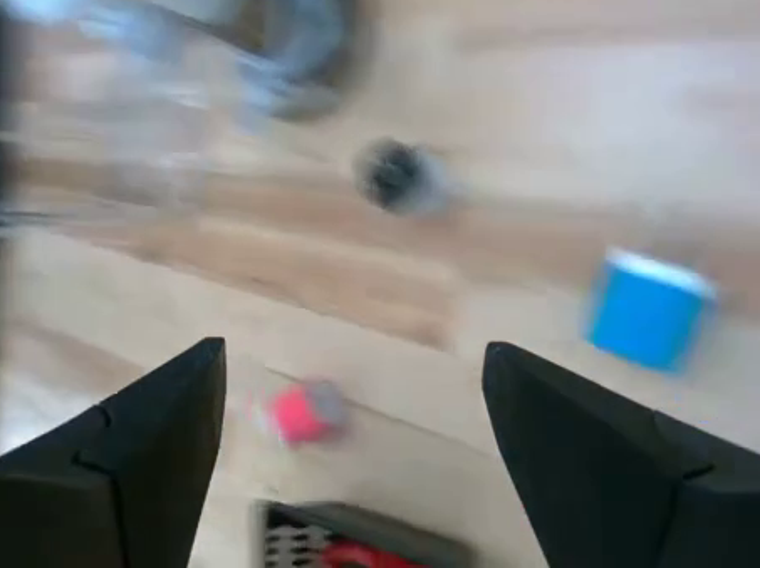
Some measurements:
(1) With respect to the gripper, is the blue block located on the left or on the right? Reply in plain English.
Solution: From what I can see, right.
